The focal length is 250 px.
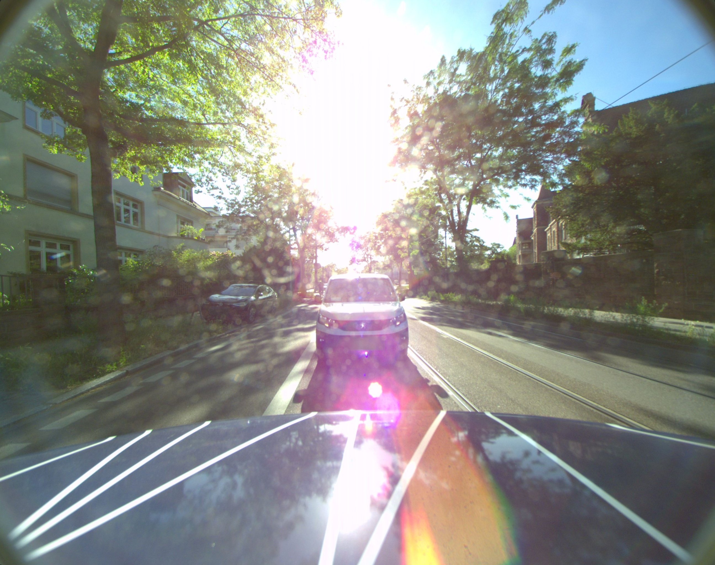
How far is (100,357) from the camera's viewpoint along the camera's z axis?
512 centimetres

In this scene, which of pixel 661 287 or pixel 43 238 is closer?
pixel 661 287

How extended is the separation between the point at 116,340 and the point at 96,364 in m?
0.68

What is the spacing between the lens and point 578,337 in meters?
7.27

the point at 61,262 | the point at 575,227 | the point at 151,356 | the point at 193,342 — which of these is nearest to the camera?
the point at 151,356

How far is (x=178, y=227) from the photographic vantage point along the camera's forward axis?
2003cm

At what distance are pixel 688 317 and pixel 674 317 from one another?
0.33 meters

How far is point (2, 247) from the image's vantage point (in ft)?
31.9

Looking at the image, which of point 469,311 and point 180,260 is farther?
point 180,260

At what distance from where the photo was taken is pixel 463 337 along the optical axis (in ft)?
24.5

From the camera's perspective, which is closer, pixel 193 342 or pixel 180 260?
pixel 193 342

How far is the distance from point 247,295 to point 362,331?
8.26 meters

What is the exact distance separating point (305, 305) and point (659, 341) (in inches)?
704

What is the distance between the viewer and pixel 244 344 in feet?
24.2

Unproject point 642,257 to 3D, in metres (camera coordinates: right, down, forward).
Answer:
(9.93, -0.96, 8.80)

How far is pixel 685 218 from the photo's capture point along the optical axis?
439 inches

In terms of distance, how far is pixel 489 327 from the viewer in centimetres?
909

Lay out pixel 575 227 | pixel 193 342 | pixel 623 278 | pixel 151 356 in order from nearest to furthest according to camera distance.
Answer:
1. pixel 151 356
2. pixel 193 342
3. pixel 623 278
4. pixel 575 227

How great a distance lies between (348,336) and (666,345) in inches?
283

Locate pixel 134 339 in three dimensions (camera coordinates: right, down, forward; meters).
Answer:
(-5.17, 1.23, 5.77)

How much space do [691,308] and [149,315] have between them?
1892cm

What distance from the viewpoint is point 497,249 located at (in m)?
75.8

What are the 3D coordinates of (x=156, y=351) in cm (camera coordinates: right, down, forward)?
(-478, 155, 593)
